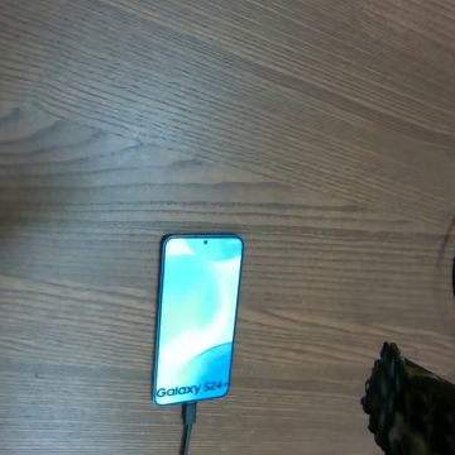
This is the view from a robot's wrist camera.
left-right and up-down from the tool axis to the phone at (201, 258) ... 1.7 centimetres right and 10.8 centimetres down
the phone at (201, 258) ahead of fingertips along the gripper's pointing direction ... 23.8 centimetres
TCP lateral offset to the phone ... 1.7 centimetres right
